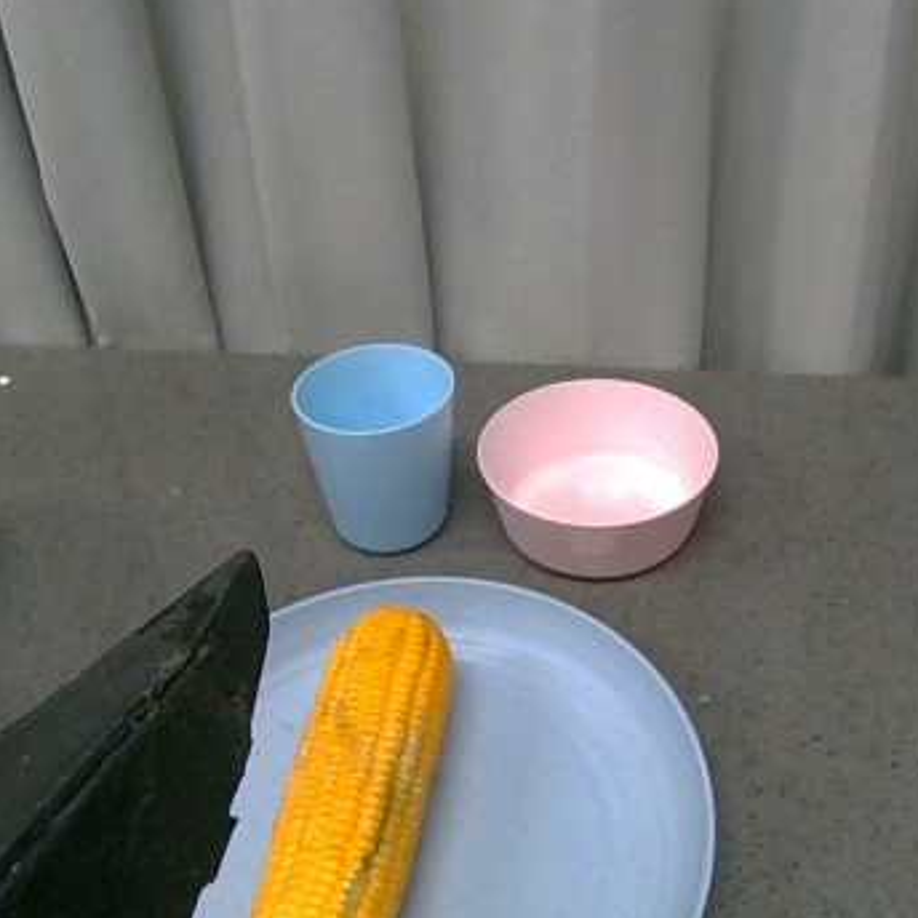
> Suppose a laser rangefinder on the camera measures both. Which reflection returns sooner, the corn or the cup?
the corn
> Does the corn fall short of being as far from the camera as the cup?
yes
